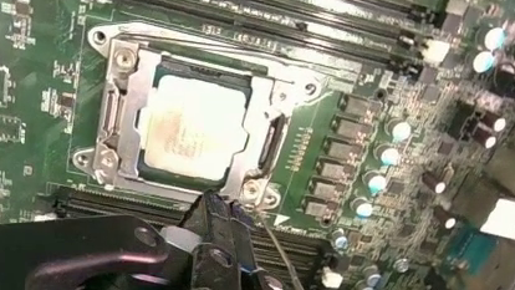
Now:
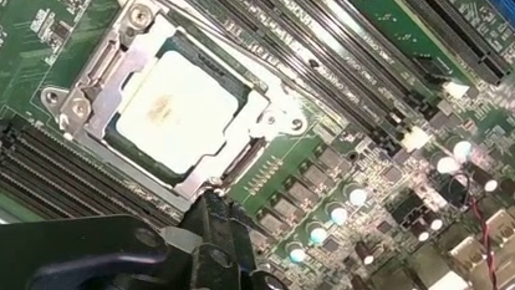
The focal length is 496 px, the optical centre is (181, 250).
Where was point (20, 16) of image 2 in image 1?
[30, 104]
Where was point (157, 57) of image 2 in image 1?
[155, 87]
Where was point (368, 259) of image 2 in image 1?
[440, 186]
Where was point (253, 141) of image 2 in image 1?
[274, 122]
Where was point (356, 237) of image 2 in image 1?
[419, 169]
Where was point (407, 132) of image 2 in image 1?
[424, 49]
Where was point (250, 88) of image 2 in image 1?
[250, 76]
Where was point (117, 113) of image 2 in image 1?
[141, 150]
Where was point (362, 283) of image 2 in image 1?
[445, 211]
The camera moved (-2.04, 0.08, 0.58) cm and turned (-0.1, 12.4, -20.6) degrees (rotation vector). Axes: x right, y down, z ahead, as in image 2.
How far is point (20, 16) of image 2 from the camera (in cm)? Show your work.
Same point in image 1: (30, 104)
Lens distortion: small
Without the rotation = (30, 104) rotated by (0.1, -12.4, 20.6) degrees = (-26, 23)
Parallax in x = -26 - 20 = -46 px
Pixels from centre = -26 - 181 = -207 px
Depth = (focal length · move right - pixels from centre · move ahead) / parallax = (496 · (-2.04) - (-207) · 0.58) / (-46) = (-1011.84 - (-120.06)) / (-46) = -891.78 / (-46) = 19.4 cm
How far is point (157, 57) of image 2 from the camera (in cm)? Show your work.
Same point in image 1: (155, 87)
Lens distortion: small
Without the rotation = (155, 87) rotated by (0.1, -12.4, 20.6) degrees = (109, 64)
Parallax in x = 109 - 157 = -48 px
Pixels from centre = 109 - 181 = -72 px
Depth = (focal length · move right - pixels from centre · move ahead) / parallax = (496 · (-2.04) - (-72) · 0.58) / (-48) = (-1011.84 - (-41.76)) / (-48) = -970.08 / (-48) = 20.2 cm
